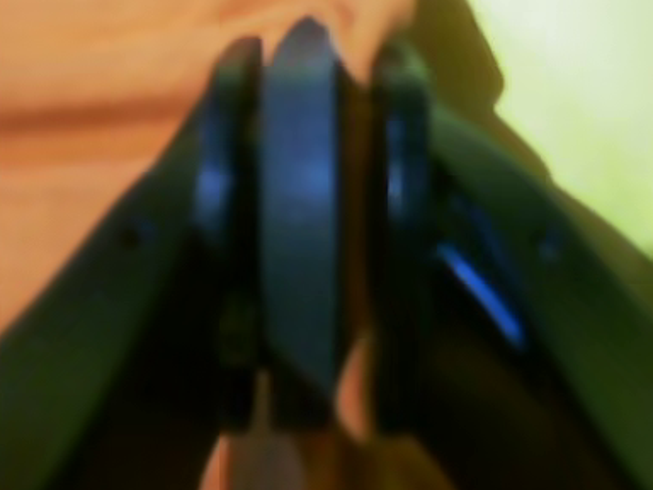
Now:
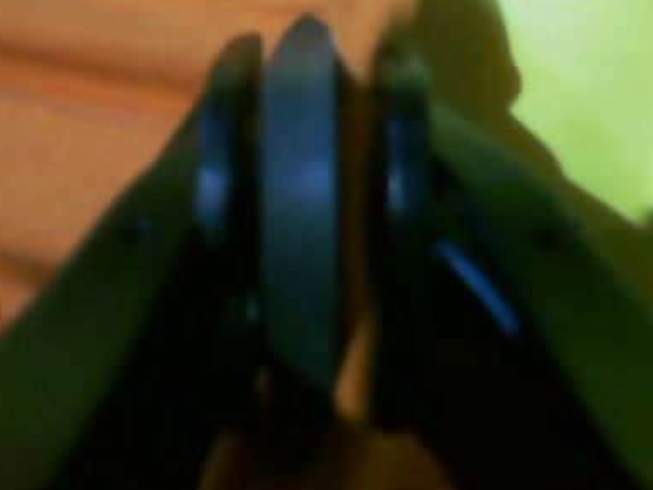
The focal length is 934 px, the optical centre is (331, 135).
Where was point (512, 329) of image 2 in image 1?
on the gripper
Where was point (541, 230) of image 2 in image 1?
on the gripper
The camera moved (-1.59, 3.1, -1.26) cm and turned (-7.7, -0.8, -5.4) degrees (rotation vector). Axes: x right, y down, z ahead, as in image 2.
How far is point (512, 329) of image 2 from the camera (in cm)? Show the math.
Same point in image 1: it moves with the camera, so can't triangulate
Depth: about 7.6 cm
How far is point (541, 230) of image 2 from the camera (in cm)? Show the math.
Same point in image 1: it moves with the camera, so can't triangulate
Depth: about 8.4 cm
